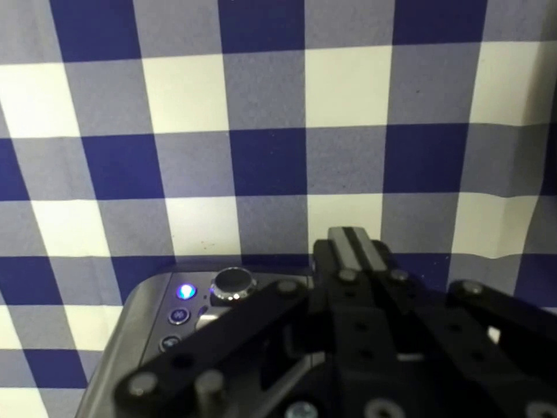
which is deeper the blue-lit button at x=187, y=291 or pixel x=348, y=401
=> The blue-lit button at x=187, y=291.
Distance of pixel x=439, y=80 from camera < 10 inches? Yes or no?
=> yes
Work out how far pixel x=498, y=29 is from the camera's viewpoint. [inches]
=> I'd estimate 8 inches.
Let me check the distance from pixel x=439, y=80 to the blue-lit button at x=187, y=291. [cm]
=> Around 17 centimetres.
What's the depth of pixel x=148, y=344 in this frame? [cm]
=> About 21 centimetres.
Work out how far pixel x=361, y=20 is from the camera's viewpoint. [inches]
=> Somewhere near 8 inches.
